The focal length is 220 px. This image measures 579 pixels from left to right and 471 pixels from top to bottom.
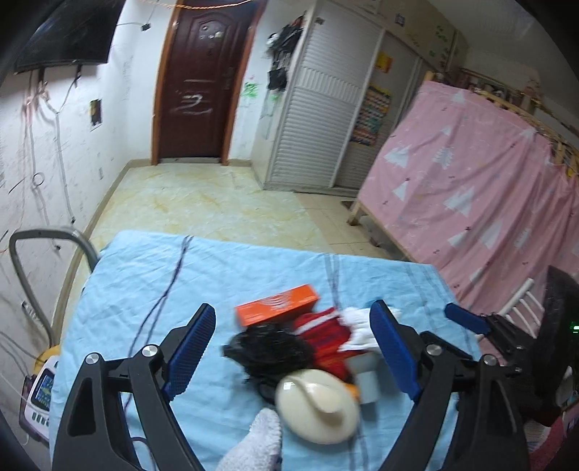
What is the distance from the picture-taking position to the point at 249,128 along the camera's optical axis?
2161 millimetres

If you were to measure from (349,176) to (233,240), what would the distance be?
61.90 inches

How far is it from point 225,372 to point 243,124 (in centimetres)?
245.1

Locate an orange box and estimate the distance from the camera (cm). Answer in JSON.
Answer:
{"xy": [276, 303], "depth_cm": 22.1}

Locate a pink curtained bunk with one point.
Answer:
[481,188]

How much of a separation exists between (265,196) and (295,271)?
178.8cm

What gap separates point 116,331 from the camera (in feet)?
0.522

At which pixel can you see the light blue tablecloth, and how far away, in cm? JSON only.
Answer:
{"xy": [224, 275], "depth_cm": 25.9}

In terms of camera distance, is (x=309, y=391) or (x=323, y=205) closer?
(x=309, y=391)

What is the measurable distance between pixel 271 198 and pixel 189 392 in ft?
6.362

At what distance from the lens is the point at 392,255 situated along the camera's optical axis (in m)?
1.615

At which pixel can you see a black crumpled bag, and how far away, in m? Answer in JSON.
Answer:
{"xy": [269, 349], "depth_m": 0.165}

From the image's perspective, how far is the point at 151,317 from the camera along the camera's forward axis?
18.6 cm

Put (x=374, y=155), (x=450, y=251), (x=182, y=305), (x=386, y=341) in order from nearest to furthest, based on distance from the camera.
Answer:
(x=386, y=341), (x=182, y=305), (x=450, y=251), (x=374, y=155)

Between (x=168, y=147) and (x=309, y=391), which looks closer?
(x=309, y=391)

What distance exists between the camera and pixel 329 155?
206.0cm

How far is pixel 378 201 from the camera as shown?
1630 millimetres

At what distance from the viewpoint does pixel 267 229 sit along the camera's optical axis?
5.330 ft

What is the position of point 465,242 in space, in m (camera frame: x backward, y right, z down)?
(-1.048, 1.059, -0.027)

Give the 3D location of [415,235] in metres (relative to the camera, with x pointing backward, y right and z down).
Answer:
(-1.367, 0.859, -0.080)

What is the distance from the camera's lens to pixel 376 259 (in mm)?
360
